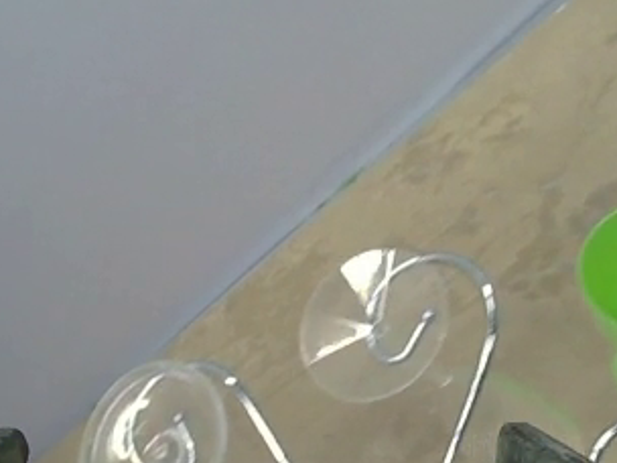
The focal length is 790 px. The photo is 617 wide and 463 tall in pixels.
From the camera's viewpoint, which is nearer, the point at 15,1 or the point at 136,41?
the point at 15,1

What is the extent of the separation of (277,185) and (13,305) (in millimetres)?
257

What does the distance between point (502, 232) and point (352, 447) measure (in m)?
0.221

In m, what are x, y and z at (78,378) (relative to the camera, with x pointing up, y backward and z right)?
(-0.142, -0.750, -0.222)

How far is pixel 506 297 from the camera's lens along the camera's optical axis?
0.633 m

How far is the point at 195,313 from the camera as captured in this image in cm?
77.1

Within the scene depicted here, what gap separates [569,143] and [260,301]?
309mm

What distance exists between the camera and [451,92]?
30.31 inches

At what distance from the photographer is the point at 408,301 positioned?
289 mm

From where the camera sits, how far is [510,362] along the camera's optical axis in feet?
2.012

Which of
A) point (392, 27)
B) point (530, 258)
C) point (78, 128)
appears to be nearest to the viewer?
point (78, 128)

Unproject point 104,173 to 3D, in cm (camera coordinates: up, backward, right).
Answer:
(4.5, -63.9, -16.3)

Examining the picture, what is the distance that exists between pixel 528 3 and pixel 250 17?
293mm

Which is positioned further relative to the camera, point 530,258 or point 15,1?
point 530,258

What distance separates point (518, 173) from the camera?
2.278 ft

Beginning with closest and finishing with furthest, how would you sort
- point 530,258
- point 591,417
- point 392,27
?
point 591,417 < point 530,258 < point 392,27

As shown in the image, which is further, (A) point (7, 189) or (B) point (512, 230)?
(B) point (512, 230)

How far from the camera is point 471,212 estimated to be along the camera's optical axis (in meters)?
0.695

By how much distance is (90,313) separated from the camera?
0.711 meters

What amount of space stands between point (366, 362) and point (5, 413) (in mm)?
549

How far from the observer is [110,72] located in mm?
594

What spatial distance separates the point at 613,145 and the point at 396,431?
0.299 m

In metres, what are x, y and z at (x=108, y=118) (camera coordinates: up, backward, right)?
(0.085, -0.615, -0.153)
